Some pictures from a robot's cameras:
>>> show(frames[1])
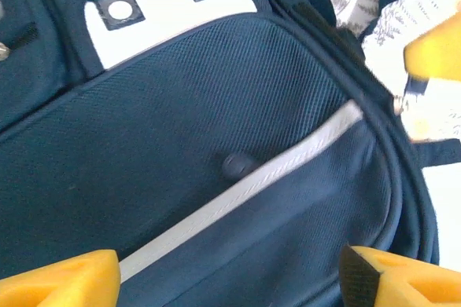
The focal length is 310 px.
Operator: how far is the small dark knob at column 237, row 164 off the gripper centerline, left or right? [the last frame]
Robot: Right 5 millimetres.
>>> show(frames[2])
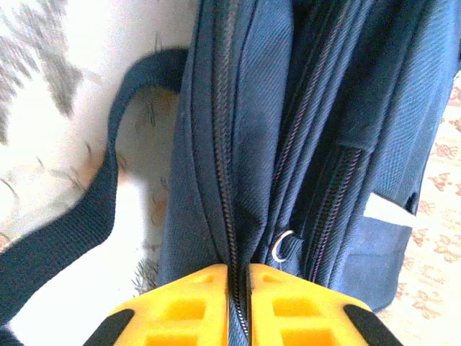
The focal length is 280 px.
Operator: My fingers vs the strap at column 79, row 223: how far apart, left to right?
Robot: Left 60 millimetres.
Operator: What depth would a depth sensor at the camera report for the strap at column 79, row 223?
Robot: 106 millimetres.
